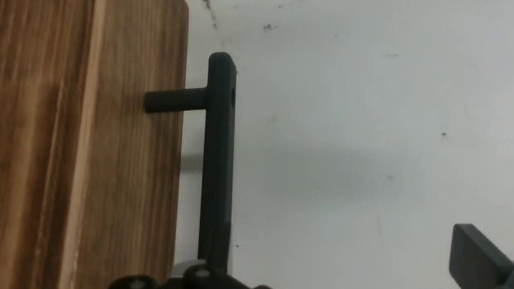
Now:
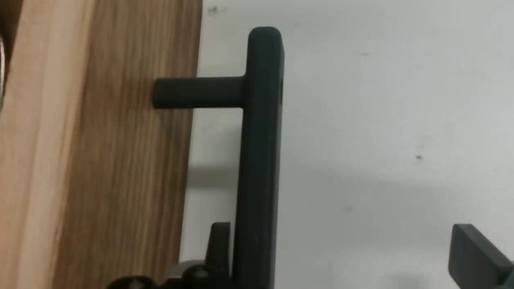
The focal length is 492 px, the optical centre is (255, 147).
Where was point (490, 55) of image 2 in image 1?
[497, 51]
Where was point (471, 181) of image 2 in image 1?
[487, 150]
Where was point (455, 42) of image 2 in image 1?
[468, 42]
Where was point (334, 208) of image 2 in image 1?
[379, 177]
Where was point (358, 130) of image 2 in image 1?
[394, 115]
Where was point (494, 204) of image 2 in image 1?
[505, 167]
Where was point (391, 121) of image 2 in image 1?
[420, 107]
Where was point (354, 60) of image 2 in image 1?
[387, 60]
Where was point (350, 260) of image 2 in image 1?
[394, 216]
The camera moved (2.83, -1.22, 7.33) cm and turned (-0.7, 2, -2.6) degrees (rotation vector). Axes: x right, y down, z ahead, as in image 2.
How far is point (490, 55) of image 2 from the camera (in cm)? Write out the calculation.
Match in image 1: (497, 51)
Lens distortion: small
Without the rotation = (497, 51) rotated by (0.7, -2, 2.6) degrees = (481, 57)
Shift in x = 481 − 490 = -9 px, too small to triangulate
Depth by eye ≈ 26.0 cm
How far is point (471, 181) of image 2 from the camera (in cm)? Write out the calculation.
Match in image 1: (487, 150)
Lens distortion: small
Without the rotation = (487, 150) rotated by (0.7, -2, 2.6) degrees = (466, 154)
Shift in y = 154 − 181 = -27 px
Pixels from centre = 154 − 147 = 7 px
Depth = (focal length × move down − pixels from centre × move ahead) / shift = (492 × (-1.22) − 7 × 7.33) / (-27) = (-600.24 − 51.31) / (-27) = -651.55 / (-27) = 24.1 cm
